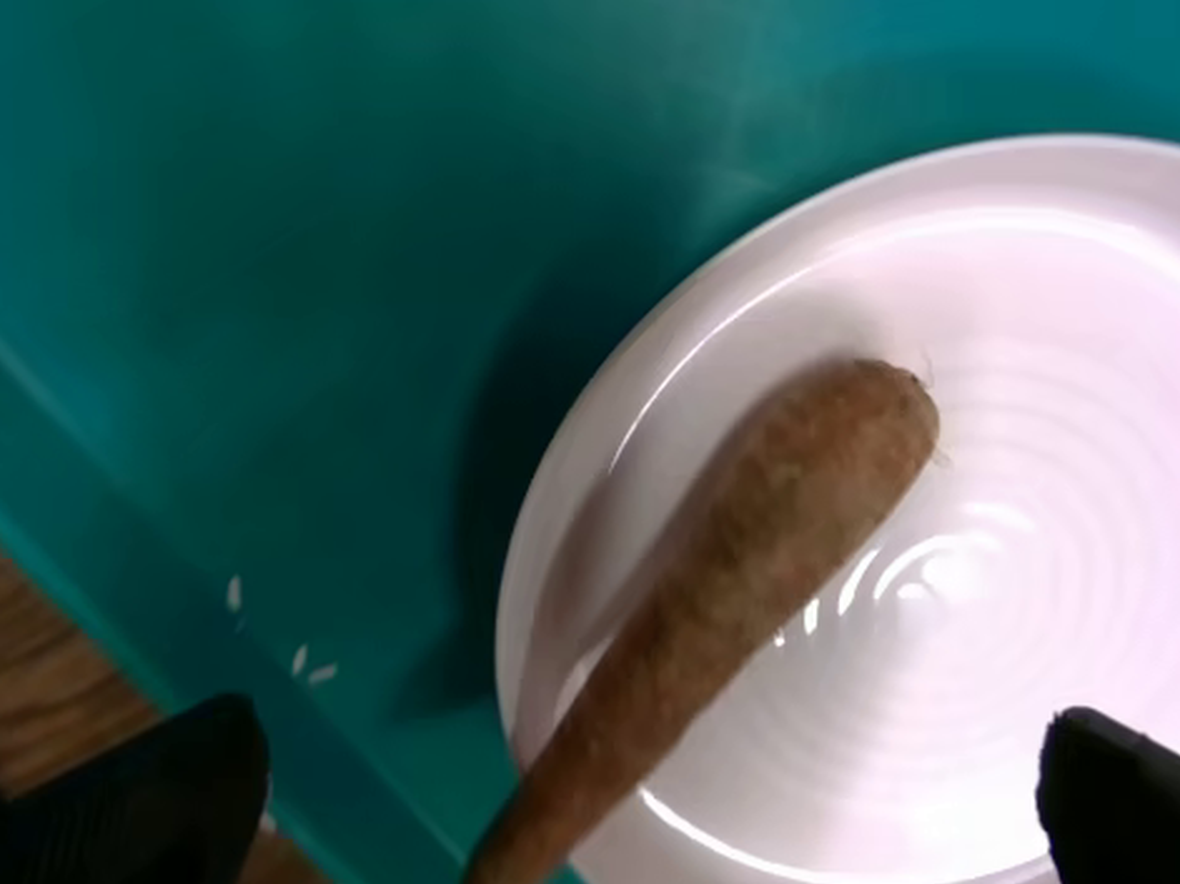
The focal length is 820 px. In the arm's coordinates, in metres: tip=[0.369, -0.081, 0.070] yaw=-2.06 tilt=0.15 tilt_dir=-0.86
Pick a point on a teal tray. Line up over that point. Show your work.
Teal tray: at (271, 234)
Spot straight below the gripper: (632, 519)
Error right in the picture ~ -0.063 m
Error up in the picture ~ 0.053 m
Picture right, in the arm's axes = (cos(yaw), sin(yaw)) = (cos(-2.06), sin(-2.06)) = (-0.470, -0.883)
Picture up, in the arm's axes = (-sin(yaw), cos(yaw)) = (0.883, -0.470)
Move = error right * picture right + error up * picture up = -0.063 * (-0.470, -0.883) + 0.053 * (0.883, -0.470) = (0.076, 0.031) m
New position = tip + move = (0.369, -0.081) + (0.076, 0.031) = (0.445, -0.050) m
Length of the move = sqrt(0.076**2 + 0.031**2) = 0.082 m
Lined up already (within 0.02 m)? 0.082 >= 0.02, so no
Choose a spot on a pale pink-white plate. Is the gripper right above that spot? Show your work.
Pale pink-white plate: at (1158, 557)
Spot straight below the gripper: (632, 519)
Error right in the picture ~ 0.111 m
Error up in the picture ~ -0.011 m
Picture right, in the arm's axes = (cos(yaw), sin(yaw)) = (cos(-2.06), sin(-2.06)) = (-0.470, -0.883)
Picture up, in the arm's axes = (-sin(yaw), cos(yaw)) = (0.883, -0.470)
Move = error right * picture right + error up * picture up = 0.111 * (-0.470, -0.883) + (-0.011) * (0.883, -0.470) = (-0.062, -0.093) m
New position = tip + move = (0.369, -0.081) + (-0.062, -0.093) = (0.307, -0.174) m
Length of the move = sqrt((-0.062)**2 + (-0.093)**2) = 0.112 m
Lined up (within 0.02 m)? 0.112 >= 0.02, so no
